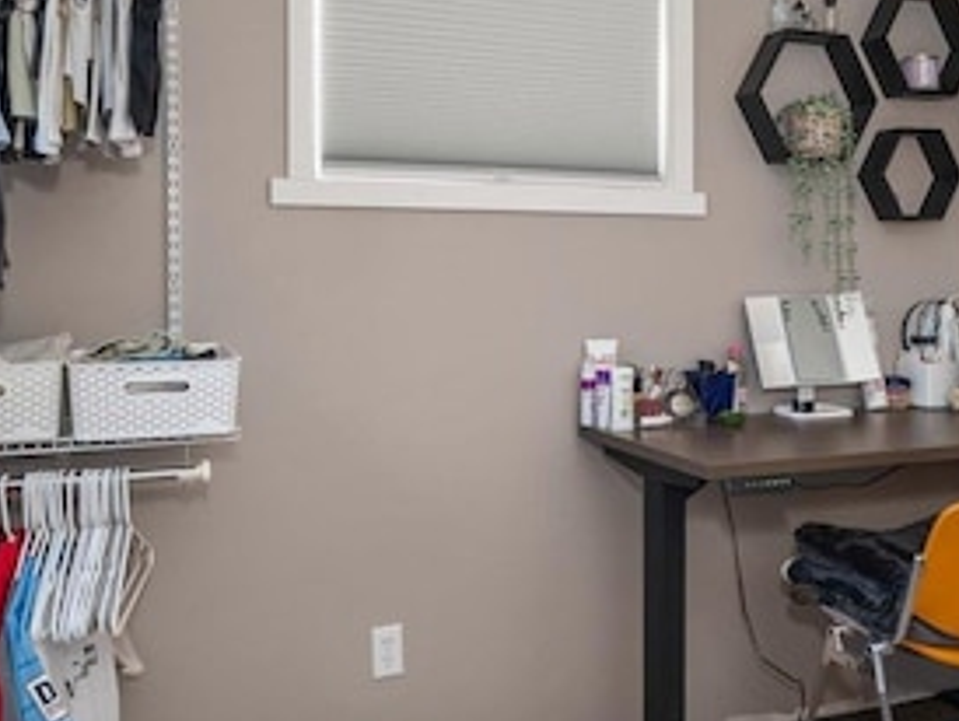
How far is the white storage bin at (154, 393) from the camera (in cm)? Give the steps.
Endpoints: (67, 401), (239, 397)
Real span ≈ 32.4 cm
Span in the image = sqrt((239 - 67)^2 + (401 - 397)^2) = 172 px
Focal length ≈ 1100 px
Depth = focal length * real span / span in the image = 1100 * 32.4 / 172 = 207.2 cm
